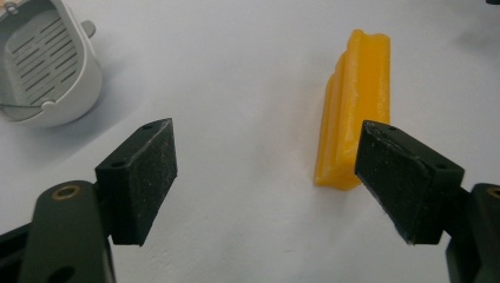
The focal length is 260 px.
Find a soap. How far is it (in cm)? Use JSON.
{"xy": [356, 100], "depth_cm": 16.4}
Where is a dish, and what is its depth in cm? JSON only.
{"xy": [44, 65], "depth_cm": 21.8}
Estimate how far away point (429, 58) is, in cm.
26.7
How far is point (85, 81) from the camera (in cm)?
19.5
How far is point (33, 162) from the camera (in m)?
0.217
